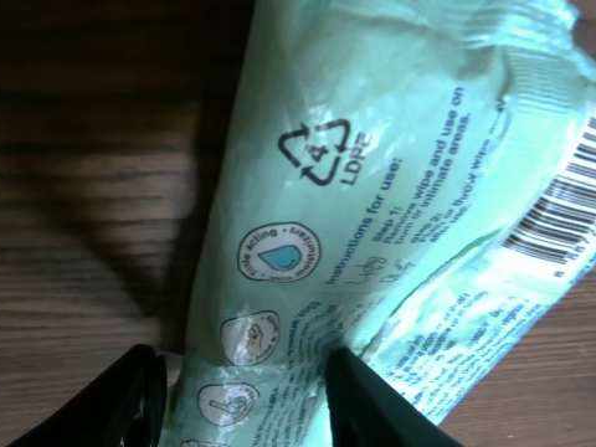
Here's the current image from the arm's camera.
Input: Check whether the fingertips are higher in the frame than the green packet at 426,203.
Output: No.
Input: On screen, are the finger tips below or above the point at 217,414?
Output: In the shot, the finger tips are above the point at 217,414.
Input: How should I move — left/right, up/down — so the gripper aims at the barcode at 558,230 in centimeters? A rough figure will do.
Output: 5 cm to the right and 4 cm up, roughly.
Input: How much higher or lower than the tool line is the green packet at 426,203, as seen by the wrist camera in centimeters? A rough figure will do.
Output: Jog 5 cm up.
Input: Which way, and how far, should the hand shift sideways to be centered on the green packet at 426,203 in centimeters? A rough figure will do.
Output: From here, 3 cm to the right.
